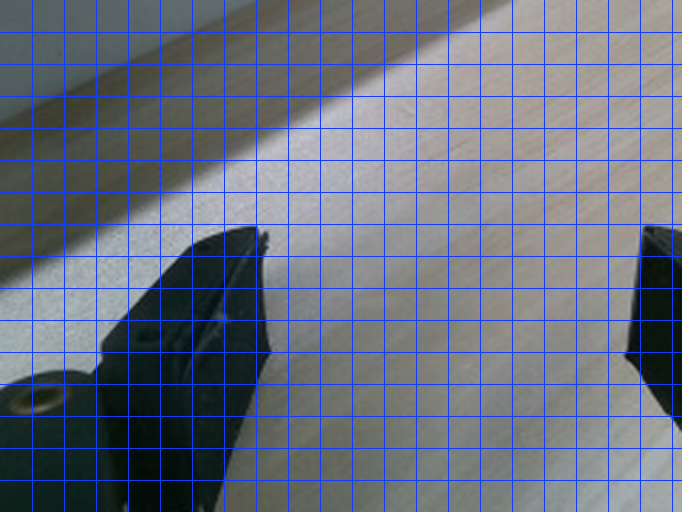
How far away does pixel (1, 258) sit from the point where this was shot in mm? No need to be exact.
Its depth is about 113 mm.
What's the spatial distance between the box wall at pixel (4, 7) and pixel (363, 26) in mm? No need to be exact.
It comes to 73 mm.
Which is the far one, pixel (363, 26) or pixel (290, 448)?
It would be pixel (363, 26).
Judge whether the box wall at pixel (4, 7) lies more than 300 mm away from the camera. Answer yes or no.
no
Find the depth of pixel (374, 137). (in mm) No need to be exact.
Maybe 134 mm.
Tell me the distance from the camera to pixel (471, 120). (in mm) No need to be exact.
141 mm.
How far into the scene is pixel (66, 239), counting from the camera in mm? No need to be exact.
Roughly 116 mm from the viewpoint.
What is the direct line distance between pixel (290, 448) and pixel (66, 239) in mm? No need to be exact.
Straight line: 56 mm.
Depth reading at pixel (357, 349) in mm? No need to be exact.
That's 123 mm.
